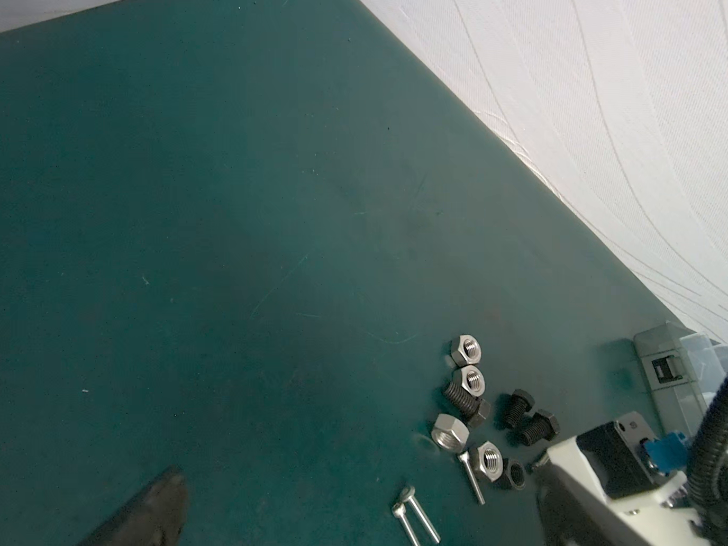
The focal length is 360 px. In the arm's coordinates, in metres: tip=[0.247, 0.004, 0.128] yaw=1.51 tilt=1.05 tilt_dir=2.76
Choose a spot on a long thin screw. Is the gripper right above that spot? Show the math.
Long thin screw: pixel (466, 461)
Spot straight below the gripper: (242, 497)
Gap right in the image ≈ 0.159 m
Gap up in the image ≈ 0.021 m
Image right, in the arm's axes = (cos(yaw), sin(yaw)) = (cos(1.51), sin(1.51)) = (0.061, 0.998)
Image up, in the arm's axes = (-sin(yaw), cos(yaw)) = (-0.998, 0.061)
Move = gap right × image right + gap up × image up = 0.159 × (0.061, 0.998) + 0.021 × (-0.998, 0.061) = (-0.011, 0.160) m
Target = tip + move = (0.247, 0.004) + (-0.011, 0.160) = (0.236, 0.164) m
Length of the move = √((-0.011)² + 0.160²) = 0.160 m
Lined up (within 0.02 m)? 0.160 ≥ 0.02, so no
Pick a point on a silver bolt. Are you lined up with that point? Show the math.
Silver bolt: pixel (399, 507)
Spot straight below the gripper: (242, 497)
Gap right in the image ≈ 0.098 m
Gap up in the image ≈ -0.006 m
Image right, in the arm's axes = (cos(yaw), sin(yaw)) = (cos(1.51), sin(1.51)) = (0.061, 0.998)
Image up, in the arm's axes = (-sin(yaw), cos(yaw)) = (-0.998, 0.061)
Move = gap right × image right + gap up × image up = 0.098 × (0.061, 0.998) + (-0.006) × (-0.998, 0.061) = (0.012, 0.097) m
Target = tip + move = (0.247, 0.004) + (0.012, 0.097) = (0.259, 0.101) m
Length of the move = √(0.012² + 0.097²) = 0.098 m
Lined up (within 0.02 m)? 0.098 ≥ 0.02, so no
